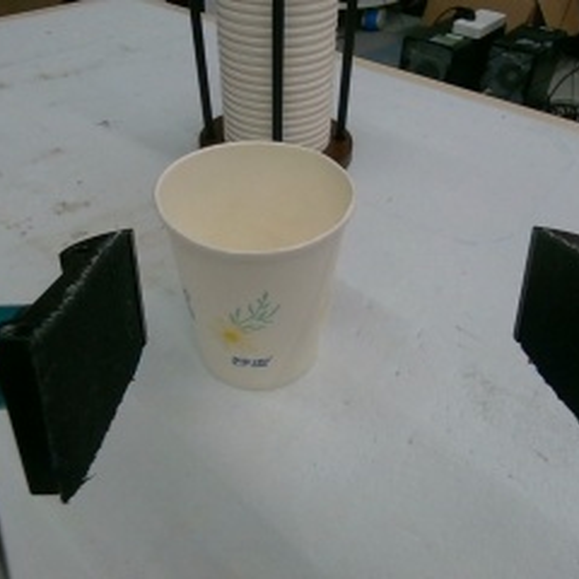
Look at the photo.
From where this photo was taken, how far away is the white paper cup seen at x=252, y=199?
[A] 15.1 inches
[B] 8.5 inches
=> B
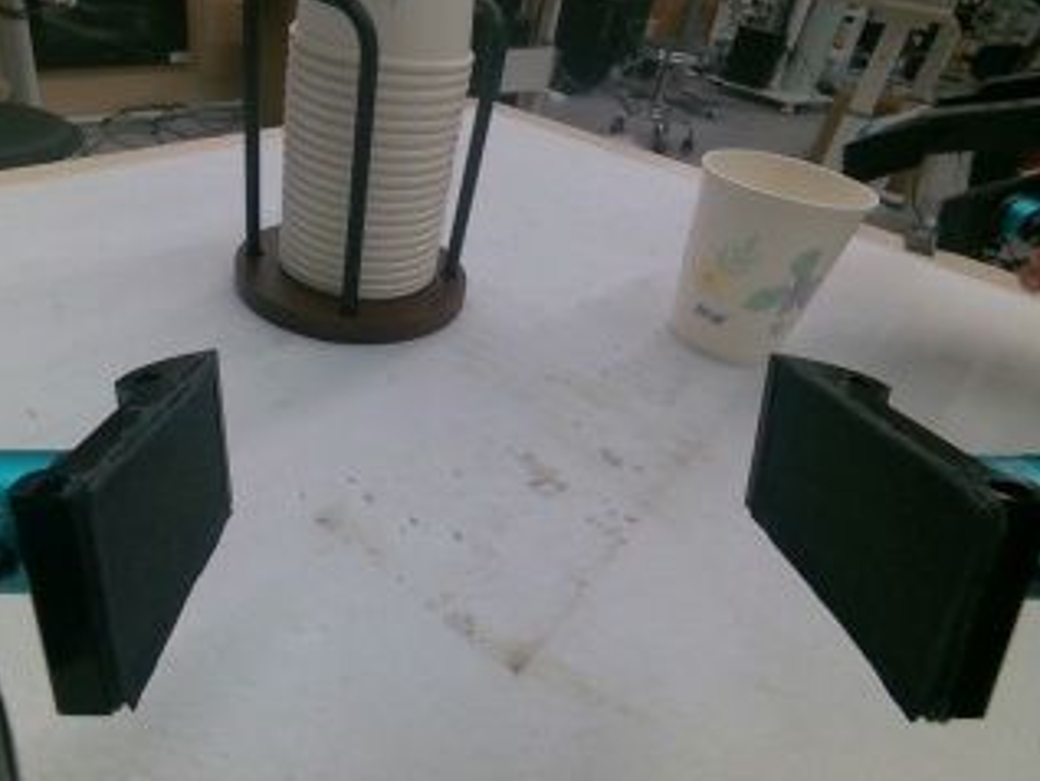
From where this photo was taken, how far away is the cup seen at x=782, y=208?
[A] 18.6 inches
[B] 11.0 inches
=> B
